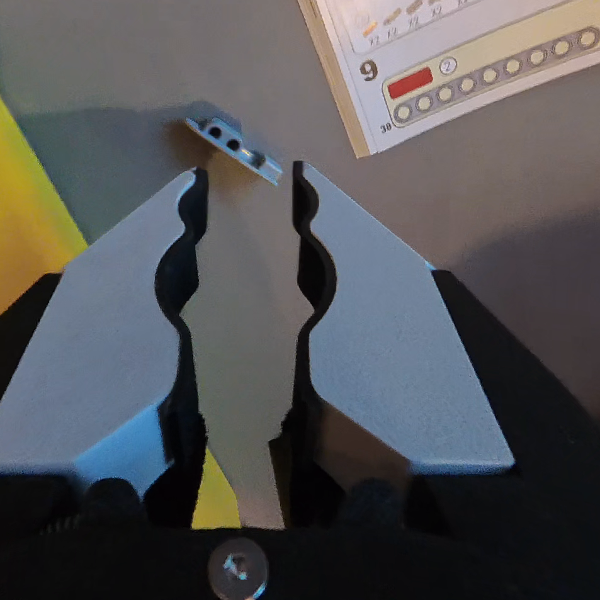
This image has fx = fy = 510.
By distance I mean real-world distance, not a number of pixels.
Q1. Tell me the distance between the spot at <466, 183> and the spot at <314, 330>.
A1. roughly 150 millimeters

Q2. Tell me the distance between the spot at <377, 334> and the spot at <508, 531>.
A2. roughly 31 millimeters

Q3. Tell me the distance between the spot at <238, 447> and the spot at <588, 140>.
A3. roughly 217 millimeters

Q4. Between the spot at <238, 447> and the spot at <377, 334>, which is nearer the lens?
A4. The spot at <377, 334> is closer to the camera.

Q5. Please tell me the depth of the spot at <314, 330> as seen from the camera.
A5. Estimated at 84 millimeters.

